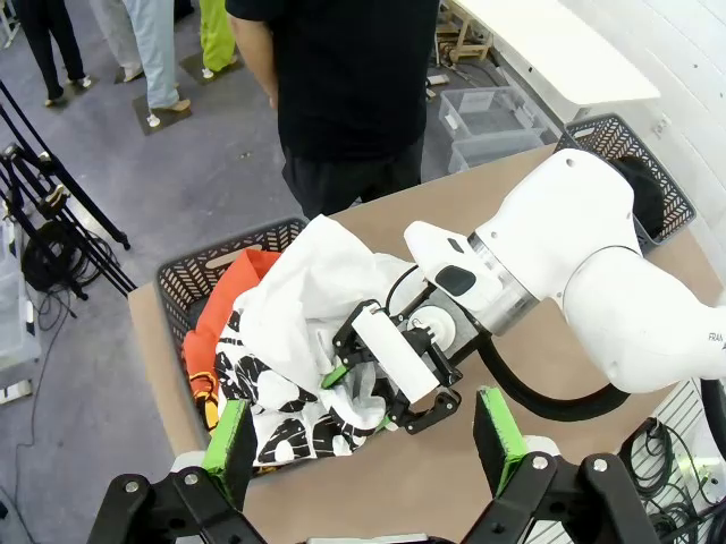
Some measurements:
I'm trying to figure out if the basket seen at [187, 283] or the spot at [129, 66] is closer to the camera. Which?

basket seen at [187, 283]

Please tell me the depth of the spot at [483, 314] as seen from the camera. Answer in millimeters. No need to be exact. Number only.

323

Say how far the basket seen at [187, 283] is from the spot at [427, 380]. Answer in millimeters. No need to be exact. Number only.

406

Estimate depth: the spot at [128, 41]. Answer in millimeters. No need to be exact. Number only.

1855

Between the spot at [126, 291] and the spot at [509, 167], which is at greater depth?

spot at [126, 291]

